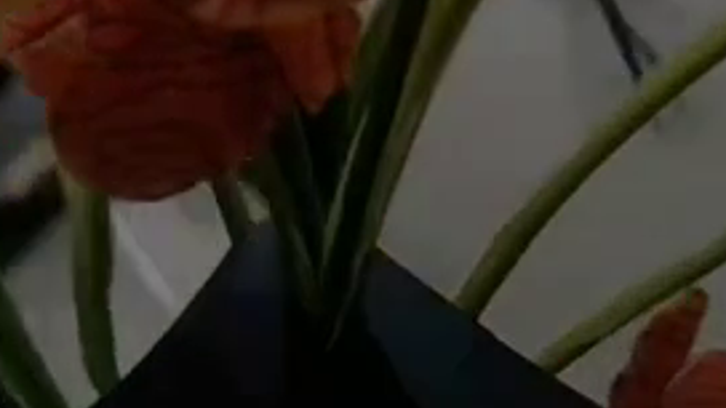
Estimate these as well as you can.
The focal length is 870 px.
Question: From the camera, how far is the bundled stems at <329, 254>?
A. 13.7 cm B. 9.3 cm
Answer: B

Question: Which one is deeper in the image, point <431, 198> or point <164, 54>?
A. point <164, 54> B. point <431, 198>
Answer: B

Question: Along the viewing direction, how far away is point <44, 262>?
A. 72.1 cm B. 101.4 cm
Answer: A

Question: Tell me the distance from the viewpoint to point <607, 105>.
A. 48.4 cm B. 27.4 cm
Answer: A

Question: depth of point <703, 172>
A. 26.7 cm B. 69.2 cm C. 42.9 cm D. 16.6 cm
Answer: C

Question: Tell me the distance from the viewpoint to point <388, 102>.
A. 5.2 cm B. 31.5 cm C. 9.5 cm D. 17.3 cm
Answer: C

